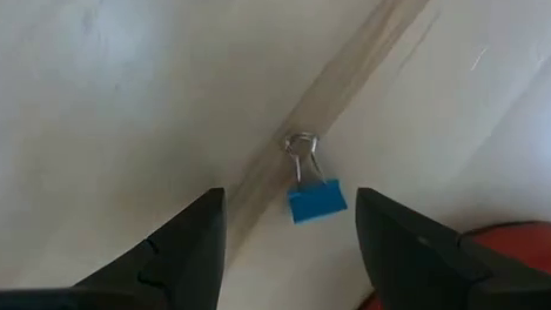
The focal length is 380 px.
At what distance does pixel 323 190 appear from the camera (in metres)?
0.114

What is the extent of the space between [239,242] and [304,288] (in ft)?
0.088

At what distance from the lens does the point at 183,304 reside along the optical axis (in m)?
0.067

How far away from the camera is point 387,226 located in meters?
0.088

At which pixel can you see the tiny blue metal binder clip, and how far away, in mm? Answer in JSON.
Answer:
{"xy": [315, 199], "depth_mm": 113}

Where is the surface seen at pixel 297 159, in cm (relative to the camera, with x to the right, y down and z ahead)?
(0.7, 0.1, 11.5)

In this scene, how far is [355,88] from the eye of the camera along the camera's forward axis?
0.115 meters

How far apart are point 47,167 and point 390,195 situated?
10.1 cm

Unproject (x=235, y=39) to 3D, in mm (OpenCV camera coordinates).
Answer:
(-11, -32, 105)

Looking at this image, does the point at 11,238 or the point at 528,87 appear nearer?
the point at 11,238

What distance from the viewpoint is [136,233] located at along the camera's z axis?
0.359 ft

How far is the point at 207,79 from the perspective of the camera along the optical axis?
4.16 inches

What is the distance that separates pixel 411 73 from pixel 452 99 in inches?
0.66

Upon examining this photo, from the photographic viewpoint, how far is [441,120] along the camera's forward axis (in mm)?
123

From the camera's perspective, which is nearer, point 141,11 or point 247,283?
point 141,11

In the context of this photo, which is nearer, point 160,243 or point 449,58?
point 160,243

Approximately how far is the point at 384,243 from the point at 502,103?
72mm

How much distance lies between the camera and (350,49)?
0.113m
